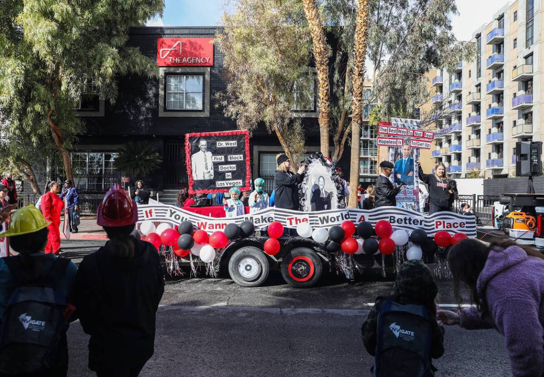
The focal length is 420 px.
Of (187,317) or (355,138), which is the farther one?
(355,138)

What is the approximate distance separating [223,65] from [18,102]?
863cm

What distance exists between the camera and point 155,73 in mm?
19500

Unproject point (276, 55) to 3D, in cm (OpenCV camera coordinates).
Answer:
(17, -548, 1738)

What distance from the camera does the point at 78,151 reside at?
2155cm

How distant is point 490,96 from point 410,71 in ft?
148

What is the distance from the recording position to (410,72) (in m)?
18.8

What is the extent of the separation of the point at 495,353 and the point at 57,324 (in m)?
4.26

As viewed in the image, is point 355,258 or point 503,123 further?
point 503,123

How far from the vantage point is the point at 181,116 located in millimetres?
20953

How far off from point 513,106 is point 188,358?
55.4m

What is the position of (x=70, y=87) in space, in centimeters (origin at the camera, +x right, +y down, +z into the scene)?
(-815, -409, 1708)

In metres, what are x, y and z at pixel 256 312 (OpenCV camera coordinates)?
(-0.21, 1.70, 5.81)

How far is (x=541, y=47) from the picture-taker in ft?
150

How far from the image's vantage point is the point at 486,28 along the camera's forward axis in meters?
58.0

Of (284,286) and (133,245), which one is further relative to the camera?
(284,286)

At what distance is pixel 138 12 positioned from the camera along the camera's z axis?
712 inches

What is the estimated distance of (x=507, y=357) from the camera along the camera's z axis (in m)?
4.34

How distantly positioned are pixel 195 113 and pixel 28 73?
288 inches

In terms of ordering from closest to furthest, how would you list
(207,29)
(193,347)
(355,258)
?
(193,347)
(355,258)
(207,29)

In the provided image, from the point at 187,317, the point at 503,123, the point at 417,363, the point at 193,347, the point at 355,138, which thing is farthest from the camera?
the point at 503,123

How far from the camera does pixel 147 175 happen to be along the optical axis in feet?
67.7

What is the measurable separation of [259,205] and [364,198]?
559 centimetres
